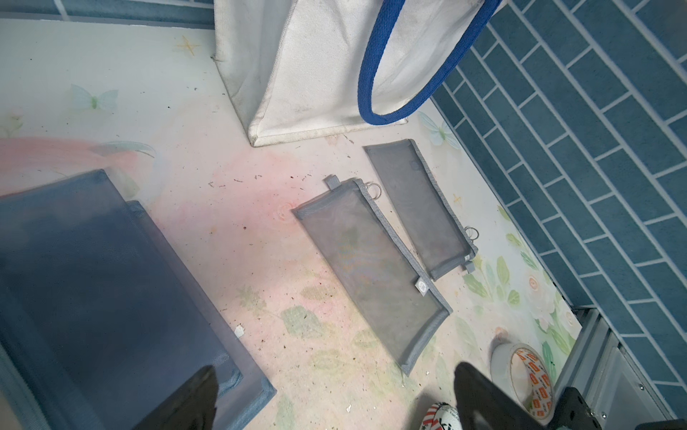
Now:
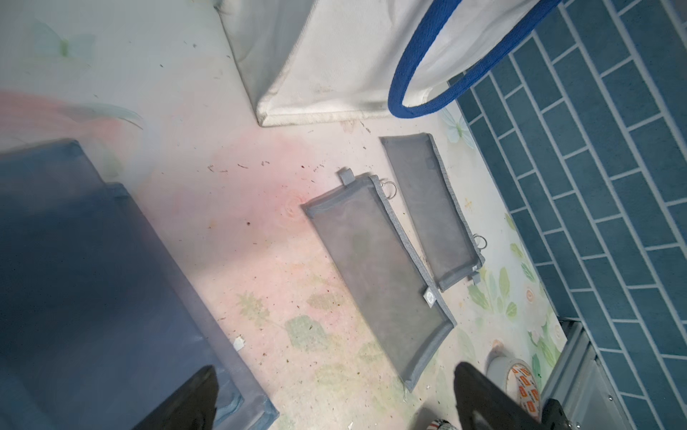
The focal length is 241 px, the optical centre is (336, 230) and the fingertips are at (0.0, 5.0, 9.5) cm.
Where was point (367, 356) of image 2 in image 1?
[362, 342]
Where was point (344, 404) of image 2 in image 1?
[341, 387]
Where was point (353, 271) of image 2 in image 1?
[344, 265]
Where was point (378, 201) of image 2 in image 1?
[364, 201]
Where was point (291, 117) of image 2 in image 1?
[279, 137]
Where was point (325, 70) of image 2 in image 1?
[301, 92]
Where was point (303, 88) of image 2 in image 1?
[285, 109]
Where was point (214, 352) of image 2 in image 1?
[217, 337]
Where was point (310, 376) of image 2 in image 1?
[306, 361]
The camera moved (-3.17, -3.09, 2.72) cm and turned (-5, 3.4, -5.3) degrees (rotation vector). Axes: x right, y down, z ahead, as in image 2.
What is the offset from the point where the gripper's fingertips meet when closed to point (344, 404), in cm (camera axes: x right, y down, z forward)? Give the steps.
In image 1: (341, 387)
Lens distortion: small
Corrected for the turn = (341, 387) rotated by (5, -3.4, 5.3) degrees = (314, 358)
Parallax in y = 358 - 404 = -46 px
Pixels from centre = 358 - 230 = 128 px
Depth = (focal length × move down - pixels from centre × move ahead) / parallax = (241 × (-3.09) - 128 × 2.72) / (-46) = (-744.69 - 348.16) / (-46) = -1092.85 / (-46) = 23.8 cm
Right of the camera ≈ 0.9 cm
Down from the camera ≈ 16.0 cm
Offset = (right, down, depth) - fingertips = (0.9, 16.0, 23.8) - (0.0, 5.0, 9.5) = (0.9, 11.0, 14.3) cm
Would closing now pinch that exact spot? no
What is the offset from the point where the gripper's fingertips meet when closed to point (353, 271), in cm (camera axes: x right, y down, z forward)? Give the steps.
In image 1: (344, 265)
Lens distortion: small
Corrected for the turn = (344, 265) rotated by (5, -3.4, 5.3) degrees = (327, 244)
Parallax in y = 244 - 271 = -27 px
Pixels from centre = 244 - 230 = 14 px
Depth = (focal length × move down - pixels from centre × move ahead) / parallax = (241 × (-3.09) - 14 × 2.72) / (-27) = (-744.69 - 38.08) / (-27) = -782.77 / (-27) = 29.0 cm
Right of the camera ≈ 2.1 cm
Down from the camera ≈ 4.7 cm
Offset = (right, down, depth) - fingertips = (2.1, 4.7, 29.0) - (0.0, 5.0, 9.5) = (2.1, -0.3, 19.5) cm
Would closing now pinch that exact spot? no
